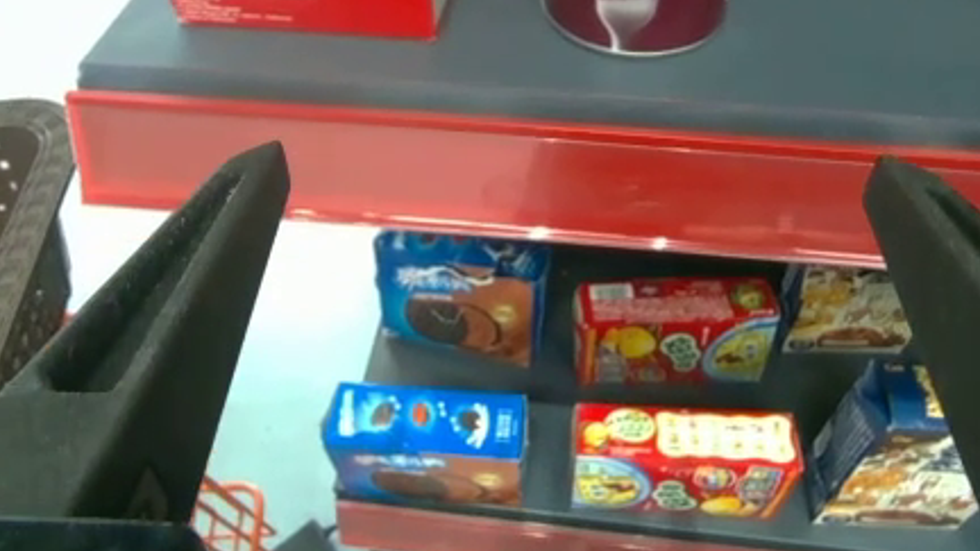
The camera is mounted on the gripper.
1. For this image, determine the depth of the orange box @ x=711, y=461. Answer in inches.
About 18.2 inches from the camera.
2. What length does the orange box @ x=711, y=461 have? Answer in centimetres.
Approximately 13.8 centimetres.
